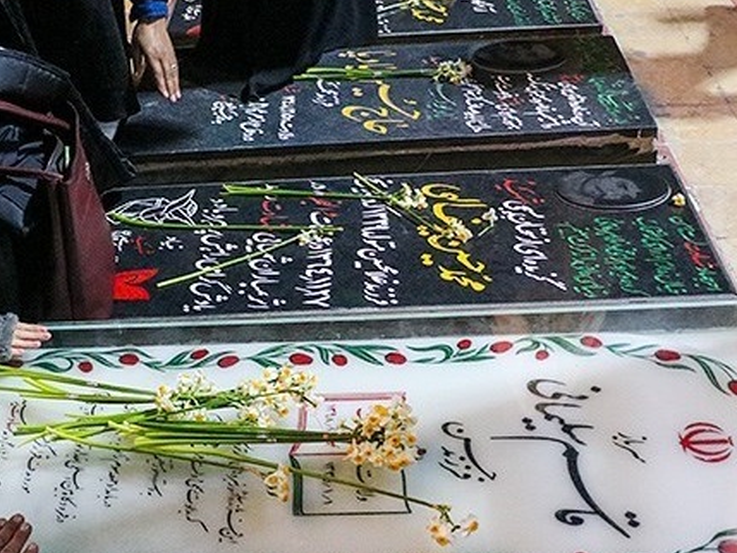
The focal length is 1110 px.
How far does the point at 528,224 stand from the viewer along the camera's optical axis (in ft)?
8.23

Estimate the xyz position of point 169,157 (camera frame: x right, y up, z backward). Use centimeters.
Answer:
(-51, 31, -281)

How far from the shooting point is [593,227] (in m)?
2.48

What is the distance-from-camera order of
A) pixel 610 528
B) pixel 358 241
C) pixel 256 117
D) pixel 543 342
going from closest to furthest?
pixel 610 528, pixel 543 342, pixel 358 241, pixel 256 117

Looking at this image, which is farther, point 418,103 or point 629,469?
point 418,103

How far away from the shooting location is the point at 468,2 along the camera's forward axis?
3659 millimetres

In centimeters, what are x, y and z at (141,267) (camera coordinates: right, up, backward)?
(-50, 2, -242)

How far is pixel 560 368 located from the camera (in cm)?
187

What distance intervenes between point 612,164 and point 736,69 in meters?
0.81

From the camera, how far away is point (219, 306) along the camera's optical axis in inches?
90.2

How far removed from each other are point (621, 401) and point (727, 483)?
0.21 meters

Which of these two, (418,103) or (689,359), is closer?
(689,359)

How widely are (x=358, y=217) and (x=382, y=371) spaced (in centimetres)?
74

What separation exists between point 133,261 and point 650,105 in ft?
5.28

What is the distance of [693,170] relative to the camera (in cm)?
286

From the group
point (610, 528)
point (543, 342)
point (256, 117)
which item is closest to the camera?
point (610, 528)

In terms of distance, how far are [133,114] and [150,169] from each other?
0.48 ft

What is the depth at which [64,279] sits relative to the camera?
6.86ft

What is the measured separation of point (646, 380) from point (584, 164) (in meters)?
1.08

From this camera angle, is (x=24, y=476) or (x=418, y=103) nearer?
(x=24, y=476)

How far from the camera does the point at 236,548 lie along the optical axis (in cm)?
161

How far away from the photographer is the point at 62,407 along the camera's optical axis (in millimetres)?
1851

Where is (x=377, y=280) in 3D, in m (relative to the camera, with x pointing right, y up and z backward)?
(0.02, -0.01, -2.34)
